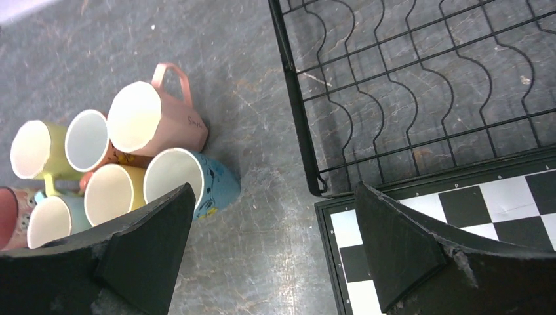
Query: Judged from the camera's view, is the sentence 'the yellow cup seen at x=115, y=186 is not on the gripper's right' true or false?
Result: true
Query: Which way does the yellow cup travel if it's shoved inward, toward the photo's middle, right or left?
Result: right
